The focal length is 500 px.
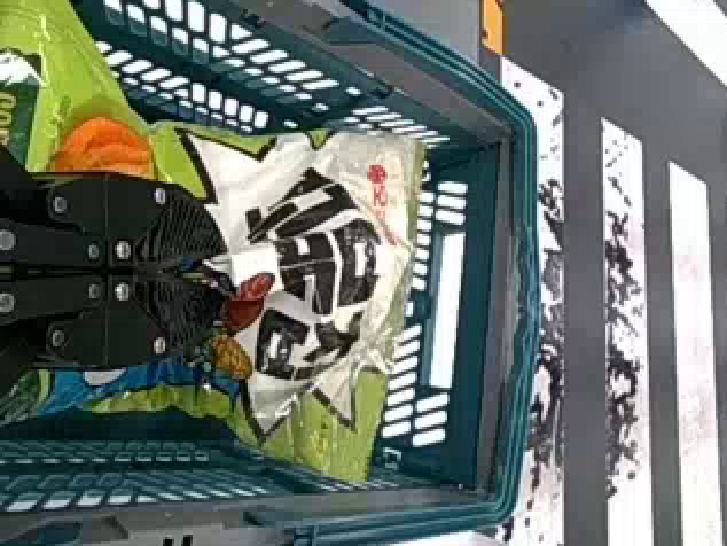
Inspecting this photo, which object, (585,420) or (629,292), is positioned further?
(629,292)

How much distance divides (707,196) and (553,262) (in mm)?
1818

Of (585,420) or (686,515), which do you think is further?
(686,515)

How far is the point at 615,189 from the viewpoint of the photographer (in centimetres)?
224.1

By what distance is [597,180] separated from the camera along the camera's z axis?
2.15 metres

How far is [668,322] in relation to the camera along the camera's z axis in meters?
2.49

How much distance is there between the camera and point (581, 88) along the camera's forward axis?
2.12m

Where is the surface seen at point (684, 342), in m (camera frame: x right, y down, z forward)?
(1.711, 0.373, 2.587)

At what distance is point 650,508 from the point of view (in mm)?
2221

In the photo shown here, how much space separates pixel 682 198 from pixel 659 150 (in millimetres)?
347

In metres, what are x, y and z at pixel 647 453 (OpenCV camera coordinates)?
(1.310, 0.830, 2.242)

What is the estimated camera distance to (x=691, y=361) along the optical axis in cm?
262.4

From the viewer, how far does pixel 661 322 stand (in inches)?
95.97

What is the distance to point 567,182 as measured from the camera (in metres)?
1.99

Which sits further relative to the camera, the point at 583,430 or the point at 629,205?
the point at 629,205

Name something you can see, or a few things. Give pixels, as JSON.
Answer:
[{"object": "blue-and-green bag", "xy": [136, 386]}, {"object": "crate", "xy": [517, 317]}]

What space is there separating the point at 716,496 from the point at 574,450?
1.54m

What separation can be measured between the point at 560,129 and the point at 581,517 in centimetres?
152.6
